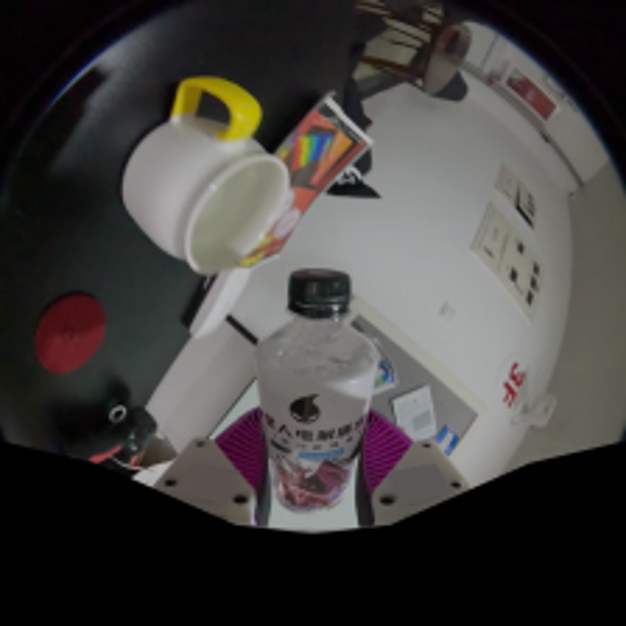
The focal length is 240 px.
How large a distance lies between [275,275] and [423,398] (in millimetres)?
954

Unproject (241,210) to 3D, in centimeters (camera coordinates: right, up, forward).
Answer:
(-5.0, 7.0, 15.4)

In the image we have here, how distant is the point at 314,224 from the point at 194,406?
109.0 centimetres

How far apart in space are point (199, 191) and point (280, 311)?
104.9 cm

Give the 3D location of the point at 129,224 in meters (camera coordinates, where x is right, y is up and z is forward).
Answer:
(-0.140, 0.066, 0.137)

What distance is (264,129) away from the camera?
18.3cm

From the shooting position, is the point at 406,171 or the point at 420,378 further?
the point at 406,171

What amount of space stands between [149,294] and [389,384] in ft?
3.565

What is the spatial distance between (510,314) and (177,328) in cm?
169.3

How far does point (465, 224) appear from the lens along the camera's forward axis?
1.233 meters

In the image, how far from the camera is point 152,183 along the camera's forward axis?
0.297 ft

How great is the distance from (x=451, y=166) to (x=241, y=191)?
182.4 centimetres

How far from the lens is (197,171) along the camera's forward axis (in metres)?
0.088

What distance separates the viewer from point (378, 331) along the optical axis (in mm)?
1121

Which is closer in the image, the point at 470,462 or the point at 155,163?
the point at 155,163

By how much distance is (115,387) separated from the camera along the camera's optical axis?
23.6 centimetres

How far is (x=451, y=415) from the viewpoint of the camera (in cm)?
107.7

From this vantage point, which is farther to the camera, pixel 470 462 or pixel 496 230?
pixel 496 230

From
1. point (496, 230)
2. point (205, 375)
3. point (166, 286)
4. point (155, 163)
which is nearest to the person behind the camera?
point (155, 163)

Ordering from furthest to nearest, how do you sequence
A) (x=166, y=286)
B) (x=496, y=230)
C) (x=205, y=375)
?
(x=496, y=230)
(x=205, y=375)
(x=166, y=286)

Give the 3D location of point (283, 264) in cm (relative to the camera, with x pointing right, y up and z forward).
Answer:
(-14.4, 23.3, 116.2)

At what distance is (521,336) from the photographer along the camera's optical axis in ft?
3.840

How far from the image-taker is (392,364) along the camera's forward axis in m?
1.102
